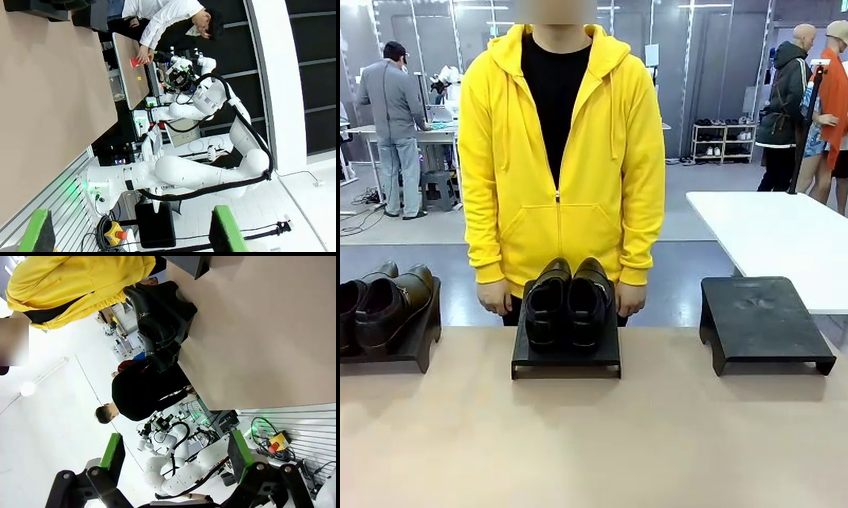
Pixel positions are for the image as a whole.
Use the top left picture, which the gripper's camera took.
Q1. Along the viewing direction, how far away is the point at (x=315, y=122) (feet)? Roughly is fine. Answer in a sentence.
A1. That's 14 feet.

Q2. Tell me which of the point at (x=49, y=117) and the point at (x=228, y=28) is more distant from the lens. Answer in a sentence.
A2. The more distant is the point at (x=228, y=28).

Q3. Is the point at (x=64, y=157) at less than 1.3 feet from the camera? Write 1 for yes and 0 for no.
A3. 0

Q4. From the point at (x=5, y=72), how far is the point at (x=315, y=122) (feet)? Roughly is fine. Tell me briefly.
A4. 15 feet or so.

Q5. Looking at this photo, would you say the point at (x=290, y=111) is nearer to the camera than the point at (x=5, y=72)? Write 1 for yes and 0 for no.
A5. 0

Q6. how far between the point at (x=225, y=66) and the point at (x=64, y=157)
In feet, please. Roughly is fine. Tell me briefly.
A6. Approximately 13 feet.

Q7. From this vantage point, how far off is the point at (x=225, y=66) (feet)? Roughly is fine. Tell me briefly.
A7. Close to 14 feet.

